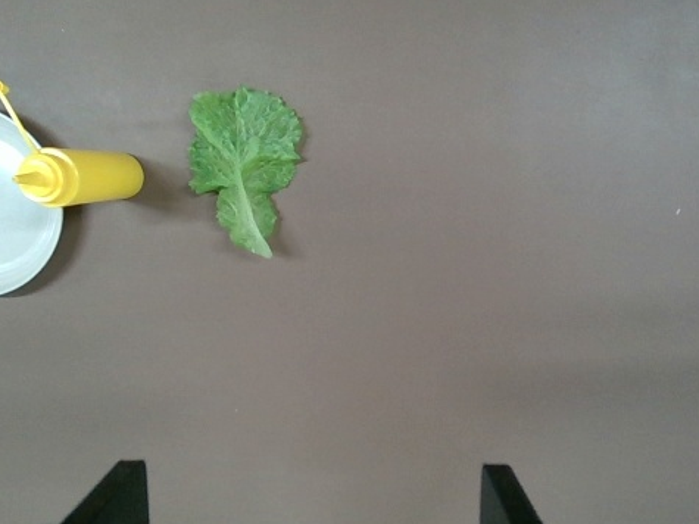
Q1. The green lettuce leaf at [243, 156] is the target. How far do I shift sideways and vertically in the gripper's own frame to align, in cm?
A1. Left 9.7cm, then up 12.5cm.

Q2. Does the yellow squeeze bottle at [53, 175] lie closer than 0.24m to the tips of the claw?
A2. No.

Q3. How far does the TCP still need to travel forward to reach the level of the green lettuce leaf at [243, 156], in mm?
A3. 417mm.

